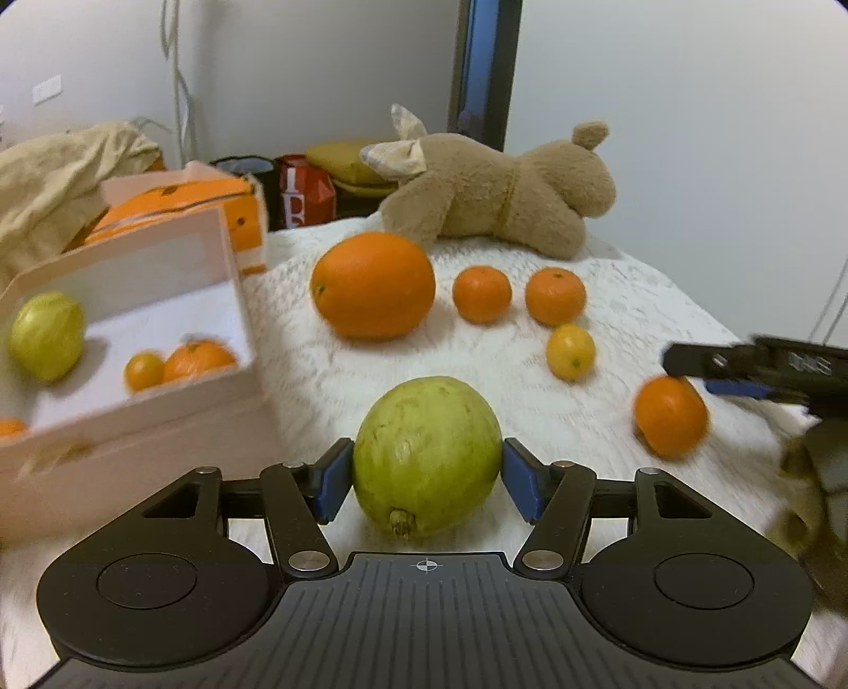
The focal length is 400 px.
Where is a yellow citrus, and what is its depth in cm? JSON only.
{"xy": [570, 351], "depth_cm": 22.5}
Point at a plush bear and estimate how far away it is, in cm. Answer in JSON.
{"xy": [504, 196], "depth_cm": 34.0}
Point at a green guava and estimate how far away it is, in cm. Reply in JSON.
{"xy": [427, 457], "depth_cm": 11.2}
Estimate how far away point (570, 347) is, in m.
0.23
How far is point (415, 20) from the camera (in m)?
1.33
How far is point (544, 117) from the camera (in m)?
0.73
